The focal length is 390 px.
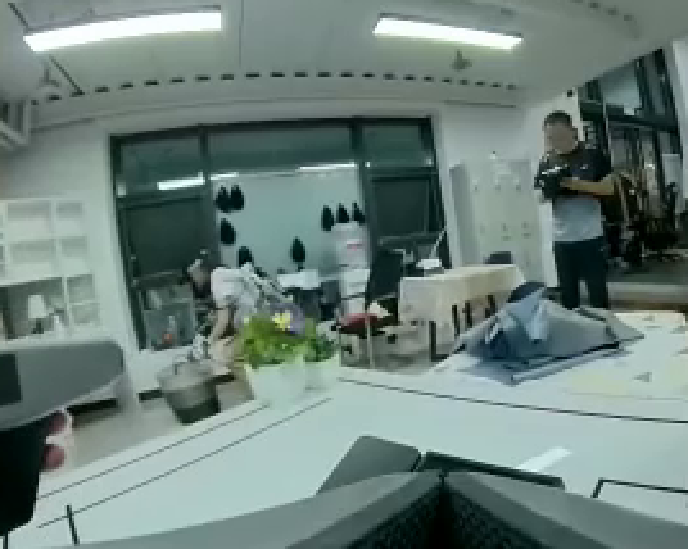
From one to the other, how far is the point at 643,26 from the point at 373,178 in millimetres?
3318

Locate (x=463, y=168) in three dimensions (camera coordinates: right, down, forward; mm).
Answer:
(1272, -1190, 4045)

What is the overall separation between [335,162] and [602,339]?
4.011m

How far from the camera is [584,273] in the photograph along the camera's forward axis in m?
2.271

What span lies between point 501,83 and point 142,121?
163.25 inches

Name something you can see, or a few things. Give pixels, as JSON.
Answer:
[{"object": "telephone", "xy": [373, 457]}]

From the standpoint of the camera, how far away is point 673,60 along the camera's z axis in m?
4.440

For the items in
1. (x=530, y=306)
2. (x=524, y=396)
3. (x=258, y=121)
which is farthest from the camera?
(x=258, y=121)

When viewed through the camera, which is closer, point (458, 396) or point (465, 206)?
point (458, 396)

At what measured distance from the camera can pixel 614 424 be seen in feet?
0.998

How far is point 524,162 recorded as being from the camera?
4.118 m

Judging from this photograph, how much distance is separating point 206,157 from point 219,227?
0.747 metres

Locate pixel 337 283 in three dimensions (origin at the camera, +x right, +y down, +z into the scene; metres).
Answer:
(-0.070, 0.094, 4.082)

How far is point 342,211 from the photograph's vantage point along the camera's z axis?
449.5 centimetres

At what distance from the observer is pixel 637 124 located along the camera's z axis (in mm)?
4730

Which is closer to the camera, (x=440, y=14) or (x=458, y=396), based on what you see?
(x=458, y=396)

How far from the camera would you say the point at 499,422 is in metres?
0.388

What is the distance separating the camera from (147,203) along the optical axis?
3.982 metres
